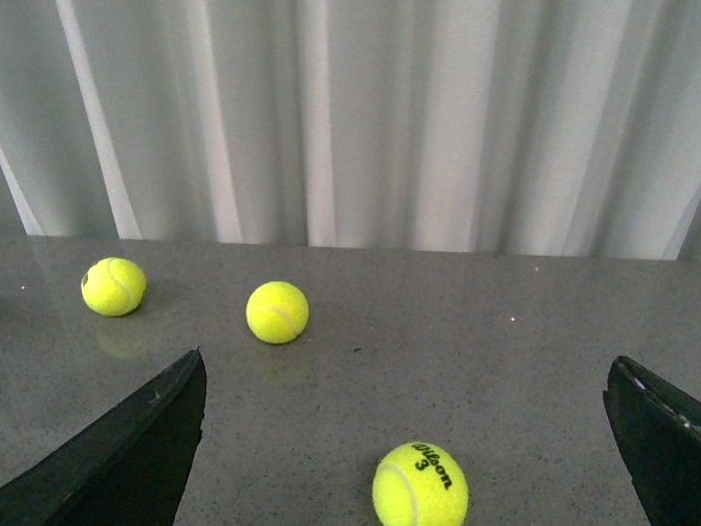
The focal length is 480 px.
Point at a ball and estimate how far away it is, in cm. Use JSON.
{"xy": [419, 487], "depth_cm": 31.6}
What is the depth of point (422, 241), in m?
0.731
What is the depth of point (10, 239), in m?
0.726
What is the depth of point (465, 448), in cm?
41.6
